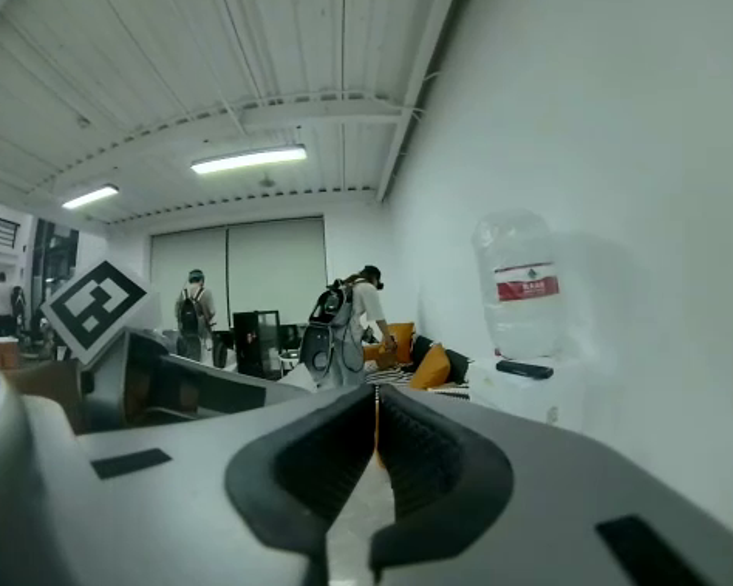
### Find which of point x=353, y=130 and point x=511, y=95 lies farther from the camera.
Point x=353, y=130

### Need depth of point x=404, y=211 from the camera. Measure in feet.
Around 9 ft

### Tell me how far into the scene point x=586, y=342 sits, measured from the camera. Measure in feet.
Around 2 ft

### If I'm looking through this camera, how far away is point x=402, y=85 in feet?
Around 5 ft

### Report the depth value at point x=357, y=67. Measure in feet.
Around 4 ft

